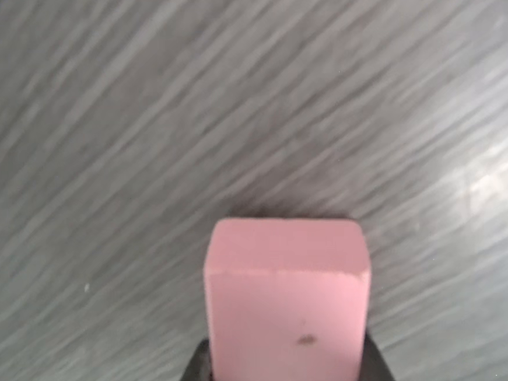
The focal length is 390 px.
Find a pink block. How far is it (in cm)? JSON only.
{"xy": [287, 272], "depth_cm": 6.8}
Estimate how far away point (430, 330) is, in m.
0.087
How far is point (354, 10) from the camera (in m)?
0.063
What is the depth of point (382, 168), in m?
0.073
